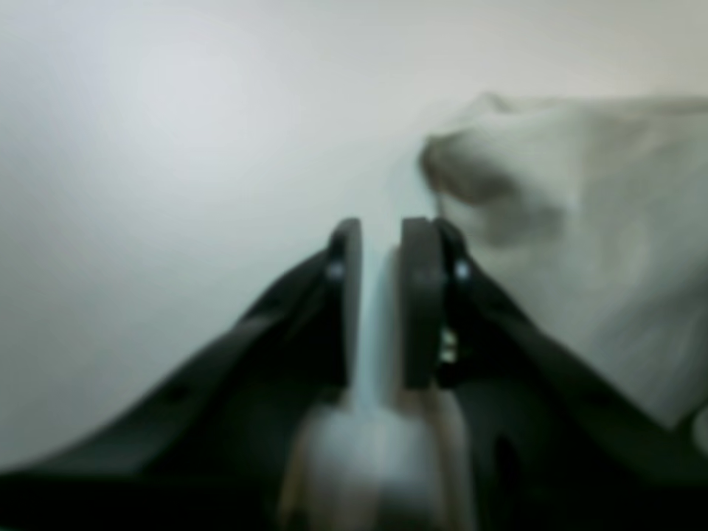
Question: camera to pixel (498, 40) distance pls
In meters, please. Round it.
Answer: 0.13 m

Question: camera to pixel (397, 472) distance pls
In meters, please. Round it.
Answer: 0.12 m

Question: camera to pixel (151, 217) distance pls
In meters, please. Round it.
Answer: 0.11 m

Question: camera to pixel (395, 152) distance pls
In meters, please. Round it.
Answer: 0.12 m

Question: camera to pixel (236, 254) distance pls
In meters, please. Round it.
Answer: 0.11 m

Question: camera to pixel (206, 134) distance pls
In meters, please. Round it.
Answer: 0.11 m

